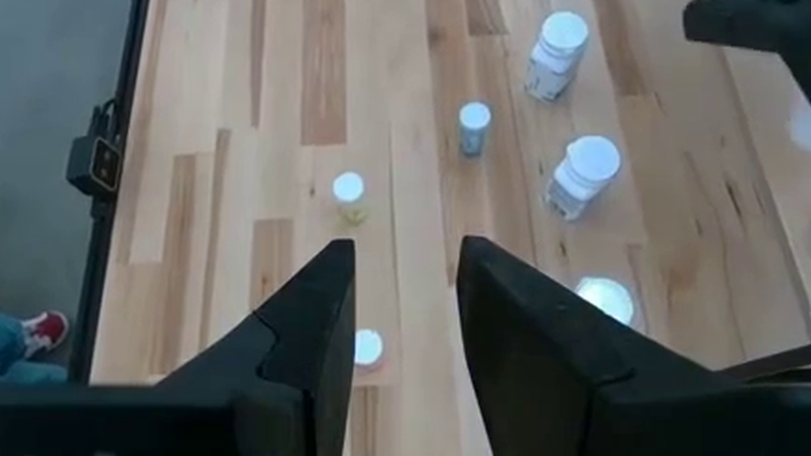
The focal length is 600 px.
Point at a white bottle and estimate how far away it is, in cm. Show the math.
Pixel: (590, 166)
Endpoints: (564, 159), (600, 190)
Size in pixels = sqrt((600 - 564)**2 + (190 - 159)**2) = 48 px
Physical size ~ 3.8 cm
Depth = focal length * physical size / size in pixels = 600 * 3.8 / 48 = 47.5 cm
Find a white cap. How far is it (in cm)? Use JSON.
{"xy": [350, 185], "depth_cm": 51.4}
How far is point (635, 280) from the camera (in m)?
0.511
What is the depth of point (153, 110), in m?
0.648
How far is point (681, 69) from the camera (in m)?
0.591
